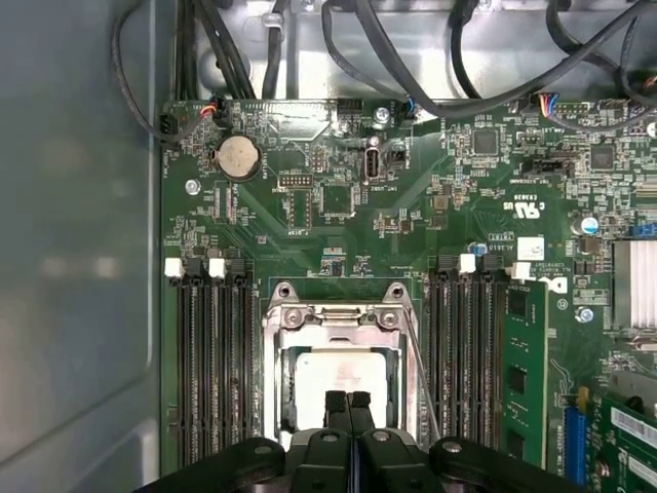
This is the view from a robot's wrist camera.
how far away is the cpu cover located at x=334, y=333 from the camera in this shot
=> 19.5 centimetres
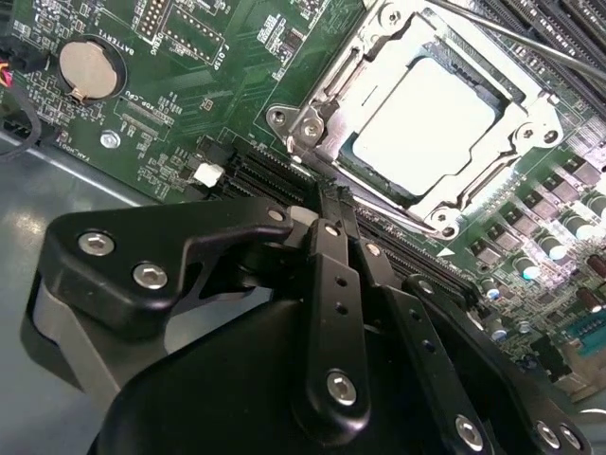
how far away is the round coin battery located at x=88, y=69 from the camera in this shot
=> 13.2 centimetres
